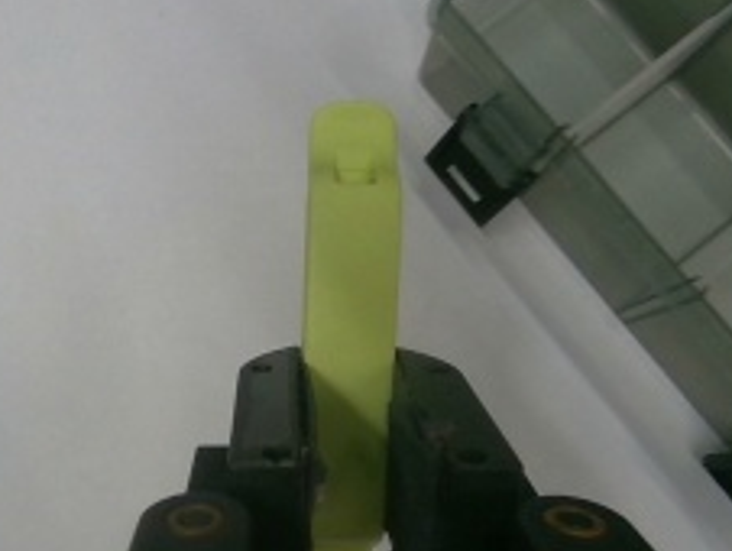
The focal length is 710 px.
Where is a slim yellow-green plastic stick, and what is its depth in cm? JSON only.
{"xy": [354, 153], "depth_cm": 8.3}
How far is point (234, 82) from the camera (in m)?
0.219
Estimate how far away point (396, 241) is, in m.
0.081
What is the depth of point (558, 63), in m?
0.216
